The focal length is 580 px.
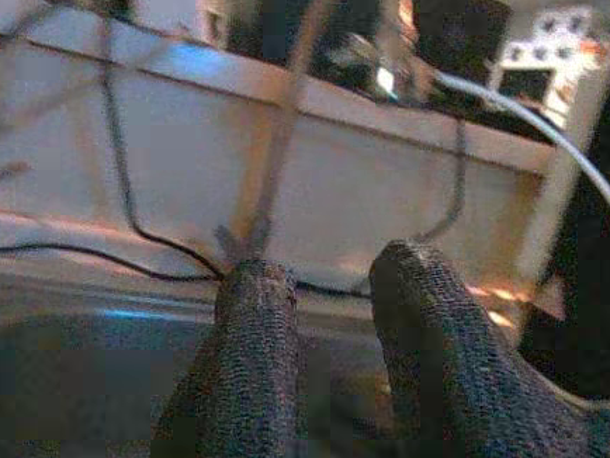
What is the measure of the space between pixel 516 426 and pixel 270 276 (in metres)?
0.05

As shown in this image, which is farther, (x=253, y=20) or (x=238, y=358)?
(x=253, y=20)

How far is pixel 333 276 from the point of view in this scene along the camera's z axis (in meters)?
0.65

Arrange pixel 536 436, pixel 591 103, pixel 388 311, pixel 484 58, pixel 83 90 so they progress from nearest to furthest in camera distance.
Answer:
pixel 536 436 < pixel 388 311 < pixel 83 90 < pixel 591 103 < pixel 484 58

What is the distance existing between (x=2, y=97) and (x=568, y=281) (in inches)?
21.86

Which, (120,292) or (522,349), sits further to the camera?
(522,349)

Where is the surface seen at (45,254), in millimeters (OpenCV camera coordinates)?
(-246, 25, 529)

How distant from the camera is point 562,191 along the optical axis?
0.59 metres

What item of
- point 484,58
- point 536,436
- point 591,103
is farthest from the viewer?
point 484,58

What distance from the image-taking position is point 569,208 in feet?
1.91

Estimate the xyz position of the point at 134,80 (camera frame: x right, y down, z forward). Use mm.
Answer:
(-157, -136, 516)

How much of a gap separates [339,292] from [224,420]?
59.2 centimetres

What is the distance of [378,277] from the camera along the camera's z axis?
9.9 cm

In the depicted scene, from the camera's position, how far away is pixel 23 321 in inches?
16.77

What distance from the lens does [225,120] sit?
0.56 m

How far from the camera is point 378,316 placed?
9.5cm

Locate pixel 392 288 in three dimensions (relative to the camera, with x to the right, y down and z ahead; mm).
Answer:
(14, 10, 92)

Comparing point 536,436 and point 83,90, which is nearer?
point 536,436

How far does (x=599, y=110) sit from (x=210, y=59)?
384 mm

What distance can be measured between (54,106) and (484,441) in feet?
1.67

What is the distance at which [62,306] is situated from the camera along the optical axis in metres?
0.46

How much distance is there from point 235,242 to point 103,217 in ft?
0.45

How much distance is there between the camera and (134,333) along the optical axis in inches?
19.35
